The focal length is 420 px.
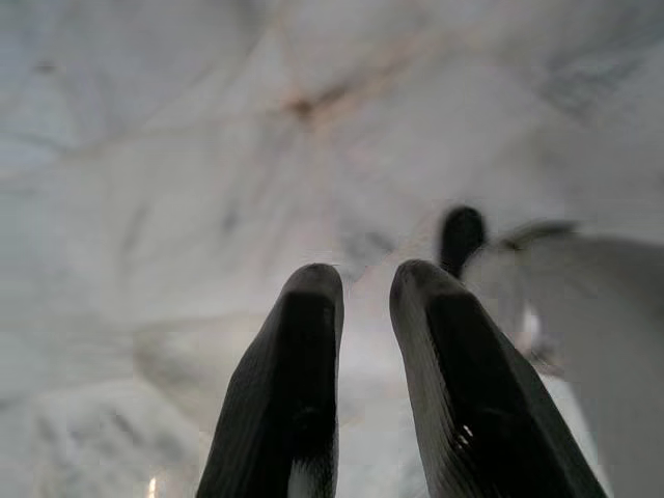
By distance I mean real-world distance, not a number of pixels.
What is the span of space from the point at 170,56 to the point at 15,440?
33.16 inches

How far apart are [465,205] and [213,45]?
1.727 feet

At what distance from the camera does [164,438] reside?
80.9 cm

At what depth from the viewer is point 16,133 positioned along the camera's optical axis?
2.731ft

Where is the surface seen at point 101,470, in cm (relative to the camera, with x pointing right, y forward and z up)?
(-47.5, 84.3, -44.2)

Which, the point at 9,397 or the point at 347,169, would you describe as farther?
the point at 9,397

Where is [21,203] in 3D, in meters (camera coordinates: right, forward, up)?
(-0.634, 0.838, 0.096)

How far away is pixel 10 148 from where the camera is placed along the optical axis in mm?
836

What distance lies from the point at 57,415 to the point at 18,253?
339 millimetres

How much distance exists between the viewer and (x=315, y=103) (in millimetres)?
671

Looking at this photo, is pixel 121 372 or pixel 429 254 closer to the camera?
pixel 429 254

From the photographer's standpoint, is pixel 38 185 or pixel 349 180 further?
pixel 38 185

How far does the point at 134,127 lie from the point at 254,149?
270 mm

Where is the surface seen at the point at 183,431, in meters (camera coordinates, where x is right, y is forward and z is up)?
(-0.292, 0.798, -0.343)

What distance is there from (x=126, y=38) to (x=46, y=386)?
0.712 metres

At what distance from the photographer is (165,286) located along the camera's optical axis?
0.786m

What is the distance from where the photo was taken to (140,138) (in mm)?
788

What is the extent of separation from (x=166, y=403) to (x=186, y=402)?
0.045 meters

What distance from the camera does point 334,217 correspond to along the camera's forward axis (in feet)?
2.220

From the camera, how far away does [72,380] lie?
33.17 inches

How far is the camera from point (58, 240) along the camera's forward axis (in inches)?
32.68
